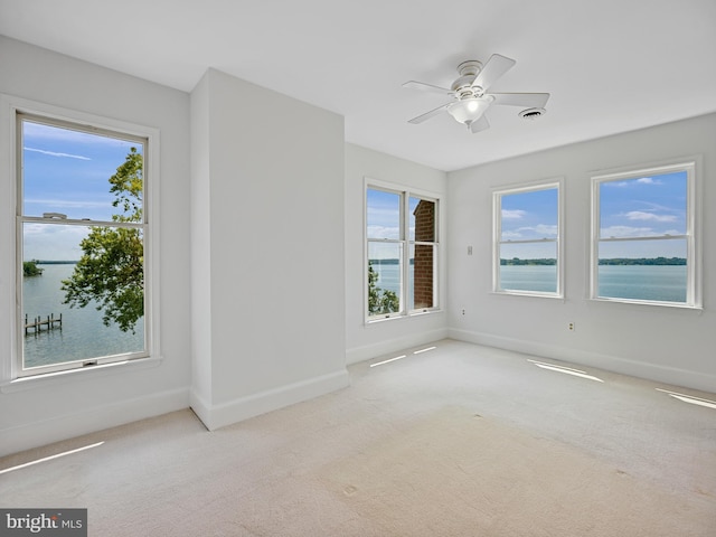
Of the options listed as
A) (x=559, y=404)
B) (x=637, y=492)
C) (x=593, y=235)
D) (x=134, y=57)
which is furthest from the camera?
(x=593, y=235)

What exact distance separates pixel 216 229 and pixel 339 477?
198cm

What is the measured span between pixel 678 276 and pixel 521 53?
10.4ft

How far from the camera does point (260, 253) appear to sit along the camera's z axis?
302 cm

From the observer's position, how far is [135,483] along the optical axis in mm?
2074

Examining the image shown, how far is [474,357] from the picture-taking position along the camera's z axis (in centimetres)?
471

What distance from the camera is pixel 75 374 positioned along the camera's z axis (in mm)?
2594

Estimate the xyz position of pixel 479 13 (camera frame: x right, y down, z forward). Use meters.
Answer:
(0.73, -1.54, 2.11)

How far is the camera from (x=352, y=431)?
2.71 meters

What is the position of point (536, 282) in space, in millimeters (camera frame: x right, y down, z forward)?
(2537, 199, 4961)

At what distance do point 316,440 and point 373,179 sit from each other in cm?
330

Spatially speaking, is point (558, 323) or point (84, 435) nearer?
point (84, 435)

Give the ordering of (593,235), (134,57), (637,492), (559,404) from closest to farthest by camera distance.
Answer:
(637,492)
(134,57)
(559,404)
(593,235)

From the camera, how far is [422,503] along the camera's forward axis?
192 centimetres

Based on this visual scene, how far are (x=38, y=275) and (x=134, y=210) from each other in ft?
2.66

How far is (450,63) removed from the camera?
2615mm

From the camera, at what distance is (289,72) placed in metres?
2.79

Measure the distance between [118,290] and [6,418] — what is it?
3.48 feet

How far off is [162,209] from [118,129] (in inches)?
27.1

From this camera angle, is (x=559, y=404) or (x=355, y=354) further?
(x=355, y=354)

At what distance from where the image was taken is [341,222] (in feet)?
12.0

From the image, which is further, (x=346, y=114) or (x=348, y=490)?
(x=346, y=114)

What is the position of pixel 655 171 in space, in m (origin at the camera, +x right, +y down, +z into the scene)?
(3.33, -1.09, 3.91)
